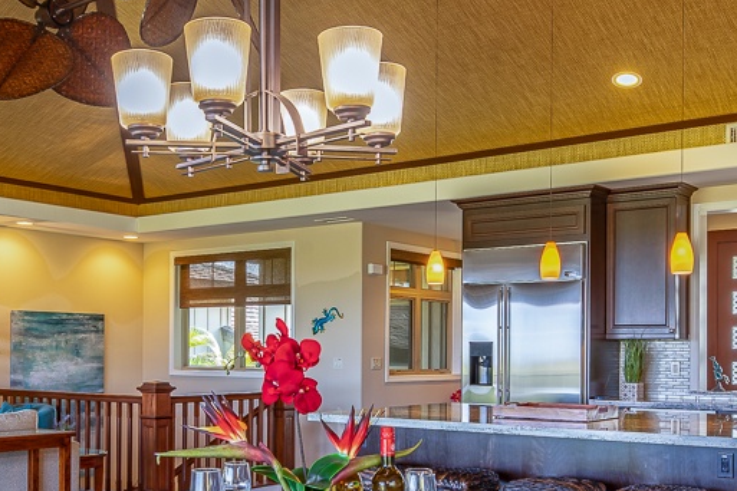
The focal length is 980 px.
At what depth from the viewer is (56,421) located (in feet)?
25.5

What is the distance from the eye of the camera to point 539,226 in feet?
25.8

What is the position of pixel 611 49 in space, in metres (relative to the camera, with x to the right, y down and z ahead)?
(1.54, -1.23, 6.53)

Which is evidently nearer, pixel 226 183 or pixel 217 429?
pixel 217 429

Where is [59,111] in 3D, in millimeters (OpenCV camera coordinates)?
(-2562, -1094, 8126)

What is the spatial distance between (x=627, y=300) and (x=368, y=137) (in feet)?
14.2

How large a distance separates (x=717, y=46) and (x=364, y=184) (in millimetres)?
3420

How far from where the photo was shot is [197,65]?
342cm

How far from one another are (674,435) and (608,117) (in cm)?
355

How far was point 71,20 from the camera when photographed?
385cm

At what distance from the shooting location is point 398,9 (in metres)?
6.55

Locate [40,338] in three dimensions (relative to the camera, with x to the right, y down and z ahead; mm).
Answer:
(-3399, 964, 9913)

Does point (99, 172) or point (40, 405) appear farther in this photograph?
point (99, 172)

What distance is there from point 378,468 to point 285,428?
6357 mm

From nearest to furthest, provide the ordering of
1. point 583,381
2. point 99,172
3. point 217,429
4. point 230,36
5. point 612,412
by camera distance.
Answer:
point 217,429 → point 230,36 → point 612,412 → point 583,381 → point 99,172

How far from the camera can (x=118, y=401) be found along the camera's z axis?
7593mm

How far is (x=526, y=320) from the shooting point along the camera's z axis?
7.86 m

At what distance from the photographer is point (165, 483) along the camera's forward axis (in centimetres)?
694

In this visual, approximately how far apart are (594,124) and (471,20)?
1600 mm

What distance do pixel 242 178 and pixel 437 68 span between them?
2.87 metres

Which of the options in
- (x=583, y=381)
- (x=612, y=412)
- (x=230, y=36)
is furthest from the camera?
(x=583, y=381)

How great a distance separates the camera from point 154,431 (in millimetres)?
6992

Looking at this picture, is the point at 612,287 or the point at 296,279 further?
the point at 296,279
